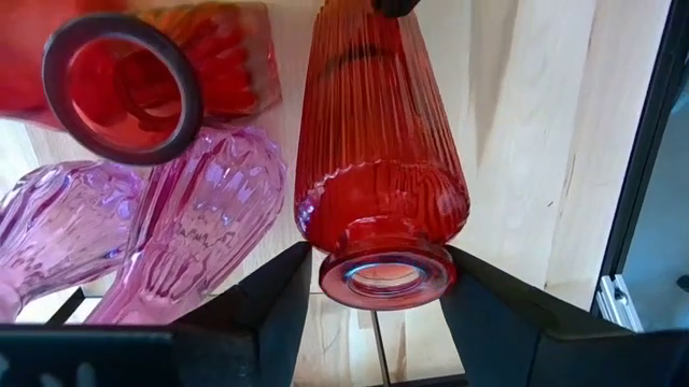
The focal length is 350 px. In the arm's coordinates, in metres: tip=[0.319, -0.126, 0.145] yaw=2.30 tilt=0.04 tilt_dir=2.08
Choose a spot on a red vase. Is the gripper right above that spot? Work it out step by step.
Red vase: at (381, 197)
Where the gripper would land: (378, 256)
Gap right in the picture ≈ -0.002 m
Gap up in the picture ≈ 0.026 m
Picture right, in the arm's axes = (cos(yaw), sin(yaw)) = (cos(2.30), sin(2.30)) = (-0.666, 0.746)
Picture up, in the arm's axes = (-sin(yaw), cos(yaw)) = (-0.746, -0.666)
Move = gap right × picture right + gap up × picture up = -0.002 × (-0.666, 0.746) + 0.026 × (-0.746, -0.666) = (-0.018, -0.019) m
New position = tip + move = (0.319, -0.126) + (-0.018, -0.019) = (0.301, -0.145) m
Distance to move = √((-0.018)² + (-0.019)²) = 0.026 m
Lined up (within 0.02 m)? 0.026 ≥ 0.02, so no
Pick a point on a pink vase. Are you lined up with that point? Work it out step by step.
Pink vase: at (221, 200)
Where the gripper would land: (378, 256)
Gap right in the picture ≈ -0.067 m
Gap up in the picture ≈ -0.003 m
Picture right, in the arm's axes = (cos(yaw), sin(yaw)) = (cos(2.30), sin(2.30)) = (-0.666, 0.746)
Picture up, in the arm's axes = (-sin(yaw), cos(yaw)) = (-0.746, -0.666)
Move = gap right × picture right + gap up × picture up = -0.067 × (-0.666, 0.746) + (-0.003) × (-0.746, -0.666) = (0.047, -0.048) m
New position = tip + move = (0.319, -0.126) + (0.047, -0.048) = (0.366, -0.174) m
Distance to move = √(0.047² + (-0.048)²) = 0.067 m
Lined up (within 0.02 m)? 0.067 ≥ 0.02, so no
